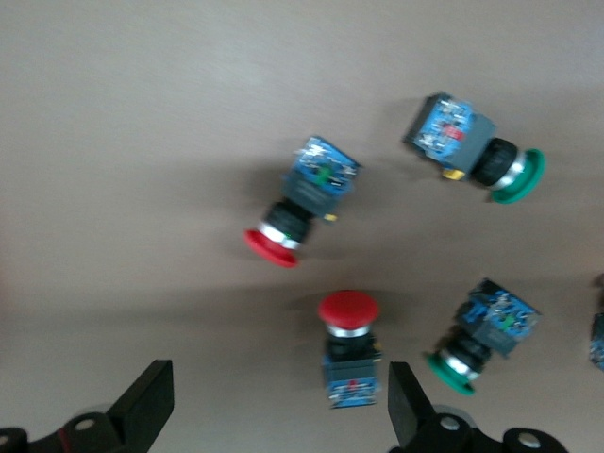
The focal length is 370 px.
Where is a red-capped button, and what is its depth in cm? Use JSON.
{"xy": [349, 310], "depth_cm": 24.4}
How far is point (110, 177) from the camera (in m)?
0.23
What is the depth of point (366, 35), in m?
0.22
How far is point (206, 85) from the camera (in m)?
0.22
